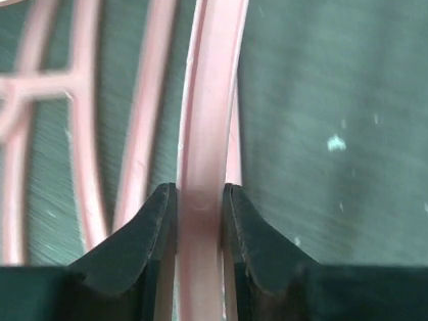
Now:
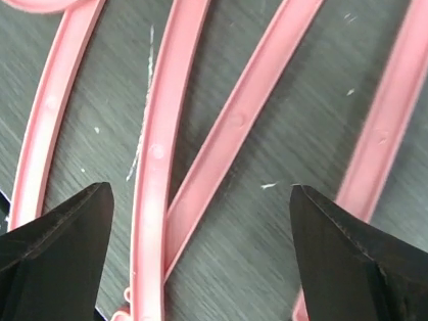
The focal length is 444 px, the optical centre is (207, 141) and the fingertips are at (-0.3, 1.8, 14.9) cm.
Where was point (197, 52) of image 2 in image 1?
[98, 132]
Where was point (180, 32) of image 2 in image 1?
[83, 124]
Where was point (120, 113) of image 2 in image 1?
[63, 196]
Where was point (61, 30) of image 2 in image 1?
[7, 154]
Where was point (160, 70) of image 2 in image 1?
[78, 153]
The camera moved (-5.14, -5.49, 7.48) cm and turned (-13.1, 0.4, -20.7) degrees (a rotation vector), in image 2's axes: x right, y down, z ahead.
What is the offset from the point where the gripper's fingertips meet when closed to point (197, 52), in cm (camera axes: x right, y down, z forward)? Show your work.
Match in image 1: (98, 132)
Lens distortion: small
Without the rotation = (98, 132) rotated by (13.1, -0.4, 20.7) degrees = (120, -11)
Parallax in x = 120 - 197 = -77 px
Pixels from centre = 120 - 207 = -87 px
Depth = (focal length * move right - pixels from centre * move ahead) / parallax = (444 * (-5.14) - (-87) * 7.48) / (-77) = (-2282.16 - (-650.76)) / (-77) = -1631.4 / (-77) = 21.2 cm
Right of the camera = (x - centre x) * depth / focal length = (197 - 207) * 21.2 / 444 = -0.5 cm
Down from the camera = (y - centre y) * depth / focal length = (52 - 141) * 21.2 / 444 = -4.2 cm
Offset = (right, down, depth) - fingertips = (-0.5, -4.2, 21.2) - (-0.3, 1.8, 14.9) = (-0.2, -6.0, 6.3) cm
Would closing now pinch that exact spot? no
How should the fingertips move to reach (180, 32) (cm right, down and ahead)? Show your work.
Match in image 1: (83, 124)
Lens distortion: small
Without the rotation = (83, 124) rotated by (13.1, -0.4, 20.7) degrees = (107, -25)
Parallax in x = 107 - 180 = -73 px
Pixels from centre = 107 - 207 = -100 px
Depth = (focal length * move right - pixels from centre * move ahead) / parallax = (444 * (-5.14) - (-100) * 7.48) / (-73) = (-2282.16 - (-748)) / (-73) = -1534.16 / (-73) = 21.0 cm
Right of the camera = (x - centre x) * depth / focal length = (180 - 207) * 21.0 / 444 = -1.3 cm
Down from the camera = (y - centre y) * depth / focal length = (32 - 141) * 21.0 / 444 = -5.2 cm
Offset = (right, down, depth) - fingertips = (-1.3, -5.2, 21.0) - (-0.3, 1.8, 14.9) = (-1.0, -7.0, 6.1) cm
Would closing now pinch that exact spot? no
